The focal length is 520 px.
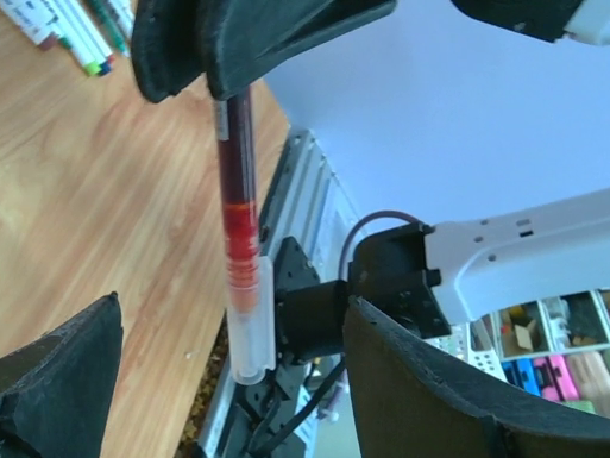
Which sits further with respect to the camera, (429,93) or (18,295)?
(429,93)

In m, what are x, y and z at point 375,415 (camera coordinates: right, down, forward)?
(0.015, 0.042, 0.116)

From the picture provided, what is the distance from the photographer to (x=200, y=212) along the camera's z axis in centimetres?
40.7

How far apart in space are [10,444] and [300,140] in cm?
61.8

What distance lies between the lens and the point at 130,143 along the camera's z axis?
1.162 ft

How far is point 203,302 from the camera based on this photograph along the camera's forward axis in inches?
14.86

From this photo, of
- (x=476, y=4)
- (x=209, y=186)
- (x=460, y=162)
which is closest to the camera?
(x=476, y=4)

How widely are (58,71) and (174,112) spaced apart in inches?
4.54

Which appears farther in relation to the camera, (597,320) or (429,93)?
(597,320)

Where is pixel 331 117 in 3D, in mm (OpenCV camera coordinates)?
(31, -144, 678)

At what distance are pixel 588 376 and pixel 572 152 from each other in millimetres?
3323

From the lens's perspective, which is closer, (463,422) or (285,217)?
(463,422)

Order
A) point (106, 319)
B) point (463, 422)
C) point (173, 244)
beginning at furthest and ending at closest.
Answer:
point (173, 244) > point (106, 319) > point (463, 422)

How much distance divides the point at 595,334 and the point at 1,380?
13.510 feet

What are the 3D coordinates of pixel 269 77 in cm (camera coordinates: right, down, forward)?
(-4.7, -18.7, 64.6)

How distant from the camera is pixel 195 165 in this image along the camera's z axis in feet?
1.378

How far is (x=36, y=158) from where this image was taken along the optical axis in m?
0.276

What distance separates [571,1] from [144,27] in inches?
7.87

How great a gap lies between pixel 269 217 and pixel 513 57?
1.084 ft

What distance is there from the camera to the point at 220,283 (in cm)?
40.4

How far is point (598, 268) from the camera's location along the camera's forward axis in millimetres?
353

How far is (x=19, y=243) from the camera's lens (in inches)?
9.85

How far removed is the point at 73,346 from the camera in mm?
96
